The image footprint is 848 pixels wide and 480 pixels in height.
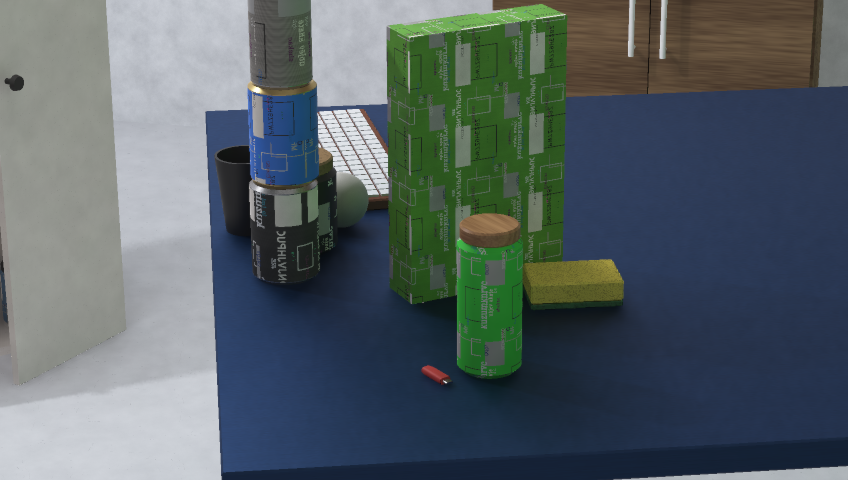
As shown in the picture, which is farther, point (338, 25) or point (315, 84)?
point (338, 25)

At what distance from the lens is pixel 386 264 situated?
2.32 metres

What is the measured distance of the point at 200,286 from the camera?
407.3cm

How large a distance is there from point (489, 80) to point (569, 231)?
1.013 feet

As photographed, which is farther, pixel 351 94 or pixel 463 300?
pixel 351 94

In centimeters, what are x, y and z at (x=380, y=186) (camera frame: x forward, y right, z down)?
(251.4, -5.2, -6.4)

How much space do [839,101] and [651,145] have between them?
335mm

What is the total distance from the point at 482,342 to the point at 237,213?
481 mm

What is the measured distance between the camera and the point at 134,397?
3.60 metres

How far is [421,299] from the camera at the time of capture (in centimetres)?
221.8

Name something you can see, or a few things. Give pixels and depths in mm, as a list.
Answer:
- can (283, 136): 2206 mm

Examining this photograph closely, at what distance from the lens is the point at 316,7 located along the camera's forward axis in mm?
4832

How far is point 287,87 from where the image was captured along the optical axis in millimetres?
2189

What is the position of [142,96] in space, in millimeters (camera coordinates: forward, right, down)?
(5025, -678, -346)

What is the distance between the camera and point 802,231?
2411mm

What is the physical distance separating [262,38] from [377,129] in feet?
2.02

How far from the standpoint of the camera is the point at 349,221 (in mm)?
2409

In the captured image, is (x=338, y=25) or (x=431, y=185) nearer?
(x=431, y=185)
